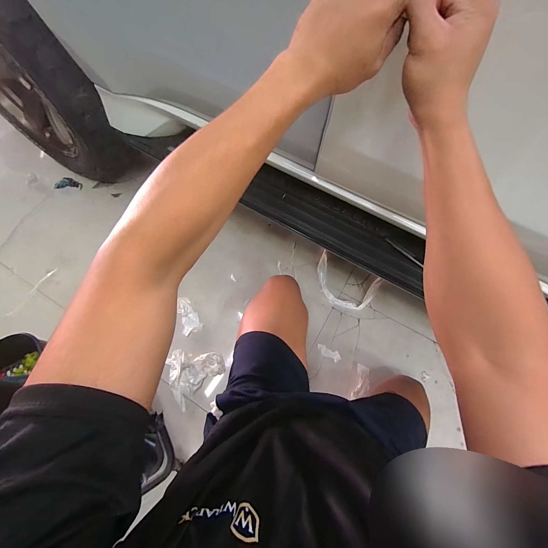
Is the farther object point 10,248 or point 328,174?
point 10,248

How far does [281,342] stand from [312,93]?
52.6 cm

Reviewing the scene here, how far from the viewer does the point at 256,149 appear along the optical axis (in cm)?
25.1

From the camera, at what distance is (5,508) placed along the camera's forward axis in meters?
0.13

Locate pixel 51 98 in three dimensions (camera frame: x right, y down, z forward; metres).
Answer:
(-0.669, -0.526, 0.800)

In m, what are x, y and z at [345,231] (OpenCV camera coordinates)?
(0.198, -0.117, 0.737)

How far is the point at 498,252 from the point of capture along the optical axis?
22.9 cm

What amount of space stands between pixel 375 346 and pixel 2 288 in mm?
1508

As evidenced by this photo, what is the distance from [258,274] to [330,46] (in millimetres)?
857

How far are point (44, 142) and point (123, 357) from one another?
1.52 m

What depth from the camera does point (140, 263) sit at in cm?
20.2

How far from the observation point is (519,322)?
0.698 ft

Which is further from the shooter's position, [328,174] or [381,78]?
[328,174]

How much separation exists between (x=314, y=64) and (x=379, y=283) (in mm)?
916

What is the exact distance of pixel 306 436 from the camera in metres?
0.33

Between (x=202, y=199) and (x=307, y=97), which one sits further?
(x=307, y=97)

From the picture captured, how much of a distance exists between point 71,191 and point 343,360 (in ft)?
4.58

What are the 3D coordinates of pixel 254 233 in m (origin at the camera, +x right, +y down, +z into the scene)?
(-0.087, -0.180, 1.181)

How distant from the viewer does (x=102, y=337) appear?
179mm

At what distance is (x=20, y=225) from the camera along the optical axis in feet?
3.67

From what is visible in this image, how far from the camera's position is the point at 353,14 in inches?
9.23

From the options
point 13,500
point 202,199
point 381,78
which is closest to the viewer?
point 13,500

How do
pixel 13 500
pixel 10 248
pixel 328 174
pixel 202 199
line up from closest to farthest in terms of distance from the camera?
pixel 13 500, pixel 202 199, pixel 328 174, pixel 10 248
